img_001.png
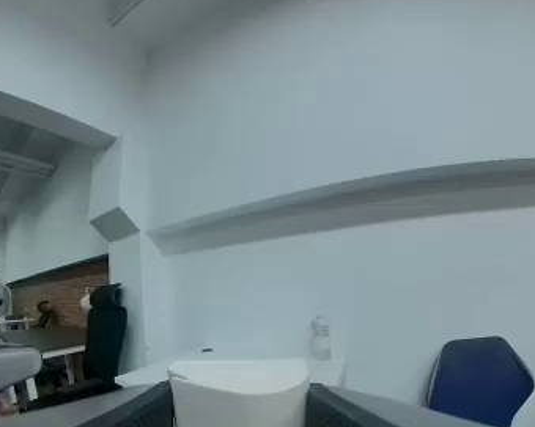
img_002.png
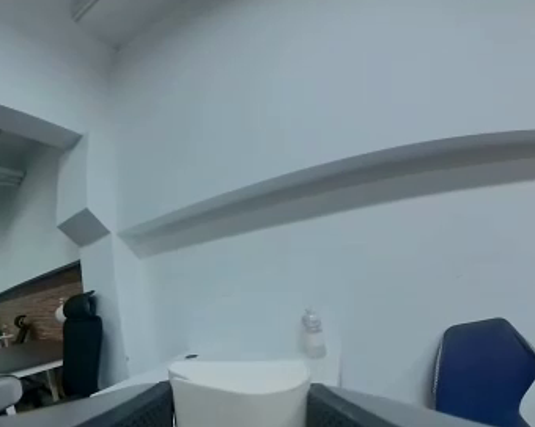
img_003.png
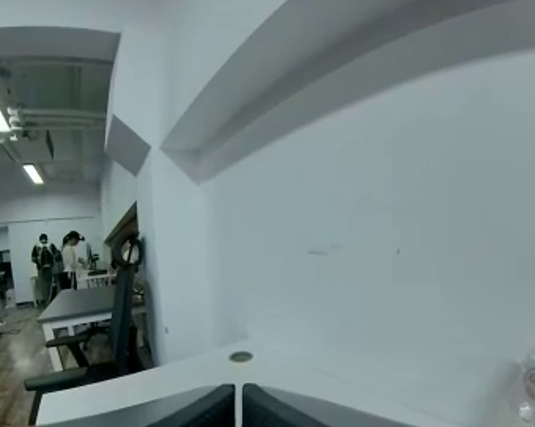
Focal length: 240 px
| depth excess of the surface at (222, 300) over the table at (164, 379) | 35.0 cm |
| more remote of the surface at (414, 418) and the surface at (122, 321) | The surface at (122, 321) |
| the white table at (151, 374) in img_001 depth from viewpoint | 70.3 cm |
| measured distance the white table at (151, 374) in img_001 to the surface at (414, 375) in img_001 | 107.1 cm |
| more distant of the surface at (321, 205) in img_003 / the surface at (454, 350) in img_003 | The surface at (321, 205) in img_003 |
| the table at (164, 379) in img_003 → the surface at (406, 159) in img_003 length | 65.0 cm |
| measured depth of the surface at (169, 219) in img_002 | 113.0 cm |
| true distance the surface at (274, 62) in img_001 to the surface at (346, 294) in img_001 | 118.1 cm |
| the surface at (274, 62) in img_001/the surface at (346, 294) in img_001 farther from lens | The surface at (274, 62) in img_001 |
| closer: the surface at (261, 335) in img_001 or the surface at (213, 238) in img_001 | The surface at (261, 335) in img_001 |
